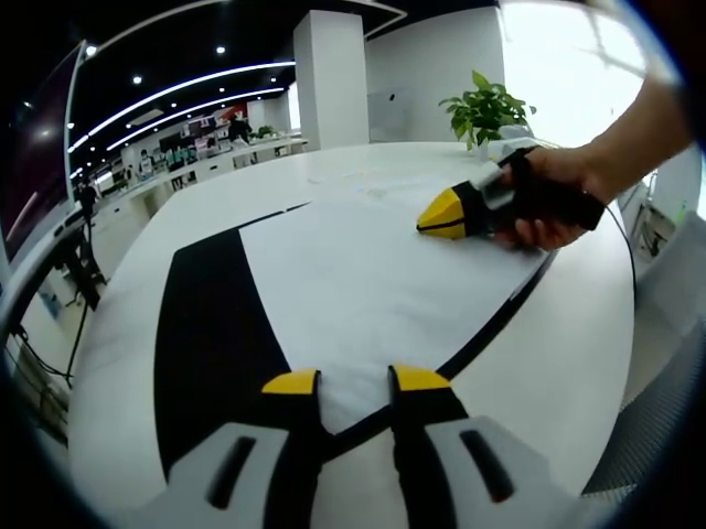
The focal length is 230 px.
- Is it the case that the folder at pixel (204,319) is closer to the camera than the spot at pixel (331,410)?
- No
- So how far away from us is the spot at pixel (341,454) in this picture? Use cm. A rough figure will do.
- 9 cm
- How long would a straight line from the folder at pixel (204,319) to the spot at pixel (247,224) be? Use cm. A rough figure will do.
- 19 cm
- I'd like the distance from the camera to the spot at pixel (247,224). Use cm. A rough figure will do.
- 32 cm
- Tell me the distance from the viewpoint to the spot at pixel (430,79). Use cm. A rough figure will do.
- 216 cm
